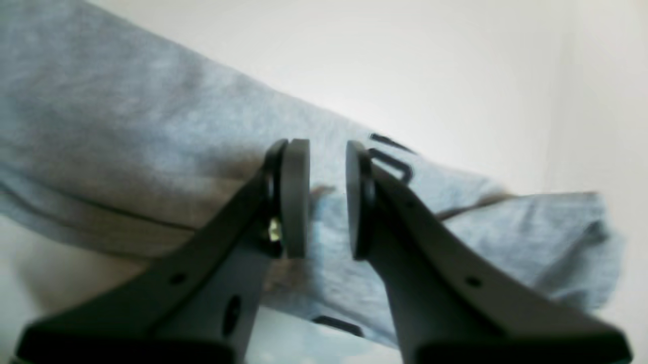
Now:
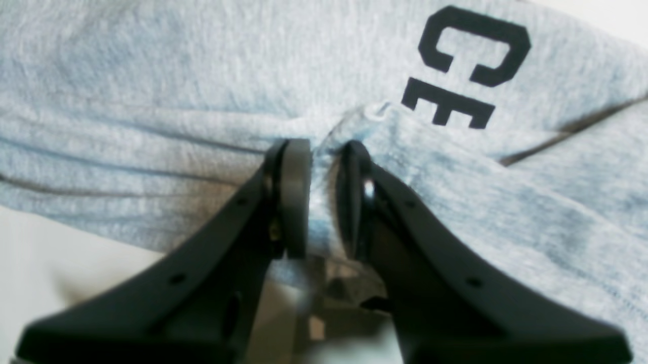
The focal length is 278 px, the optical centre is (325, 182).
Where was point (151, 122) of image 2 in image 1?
[183, 182]
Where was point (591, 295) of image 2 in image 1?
hidden
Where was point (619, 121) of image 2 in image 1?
[457, 213]
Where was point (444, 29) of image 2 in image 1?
[373, 149]
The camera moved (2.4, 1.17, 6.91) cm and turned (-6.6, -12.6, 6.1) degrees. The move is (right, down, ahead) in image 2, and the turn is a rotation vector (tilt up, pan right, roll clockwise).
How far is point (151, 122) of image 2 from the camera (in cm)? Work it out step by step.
Match in image 1: (183, 182)
Lens distortion: small
Corrected for the turn = (183, 182) rotated by (6.6, 12.6, -6.1) degrees = (252, 162)
Parallax in x = 252 - 151 = 101 px
Pixels from centre = 252 - 325 = -73 px
Depth = (focal length * move right - pixels from centre * move ahead) / parallax = (278 * 2.4 - (-73) * 6.91) / 101 = (667.2 - (-504.43)) / 101 = 1171.63 / 101 = 11.6 cm
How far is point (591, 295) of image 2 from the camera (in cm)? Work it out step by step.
Match in image 1: hidden, so can't triangulate
Estimated depth ≈ 10.8 cm
